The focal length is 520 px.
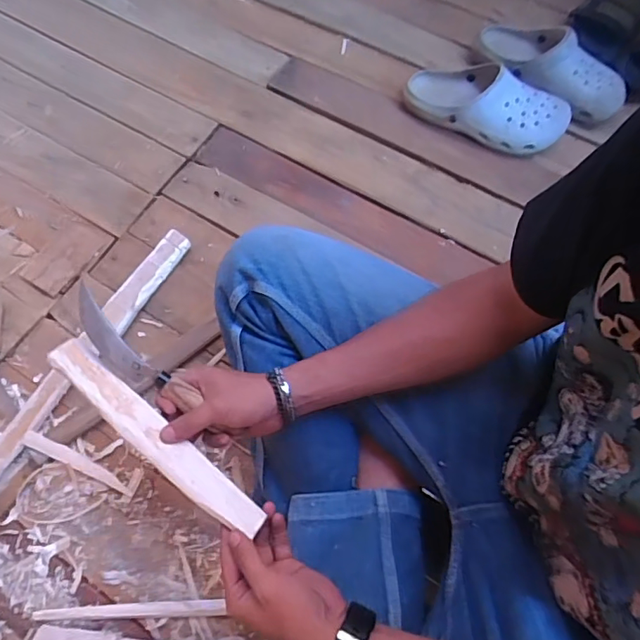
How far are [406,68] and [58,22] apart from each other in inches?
27.12

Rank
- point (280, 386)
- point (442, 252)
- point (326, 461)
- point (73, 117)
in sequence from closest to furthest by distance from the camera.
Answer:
point (280, 386), point (326, 461), point (442, 252), point (73, 117)

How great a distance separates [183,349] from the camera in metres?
0.75

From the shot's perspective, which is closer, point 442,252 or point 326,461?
point 326,461

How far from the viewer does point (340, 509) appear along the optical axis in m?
0.55

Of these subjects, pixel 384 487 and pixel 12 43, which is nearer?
pixel 384 487

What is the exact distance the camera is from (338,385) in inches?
19.94

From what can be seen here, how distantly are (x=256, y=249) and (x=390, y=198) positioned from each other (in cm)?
38.7

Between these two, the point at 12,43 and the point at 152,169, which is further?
the point at 12,43

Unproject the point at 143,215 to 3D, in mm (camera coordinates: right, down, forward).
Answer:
(-287, -170, 846)

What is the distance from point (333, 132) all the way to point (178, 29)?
0.42 m

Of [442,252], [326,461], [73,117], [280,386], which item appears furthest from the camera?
[73,117]

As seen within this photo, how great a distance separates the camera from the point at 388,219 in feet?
2.80

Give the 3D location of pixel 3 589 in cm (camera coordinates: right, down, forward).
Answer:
(-38.6, 32.8, 63.2)

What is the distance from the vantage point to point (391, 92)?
929mm

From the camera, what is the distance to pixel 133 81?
0.97 m

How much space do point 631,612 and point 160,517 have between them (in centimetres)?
52.1

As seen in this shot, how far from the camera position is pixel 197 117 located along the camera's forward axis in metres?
0.93

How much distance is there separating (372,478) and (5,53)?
1.05 meters

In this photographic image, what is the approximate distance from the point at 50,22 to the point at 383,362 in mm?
1004

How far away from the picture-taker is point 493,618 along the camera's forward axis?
0.47m

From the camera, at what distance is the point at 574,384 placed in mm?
415

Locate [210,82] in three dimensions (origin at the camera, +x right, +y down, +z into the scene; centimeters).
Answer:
(-20.1, -43.7, 95.5)
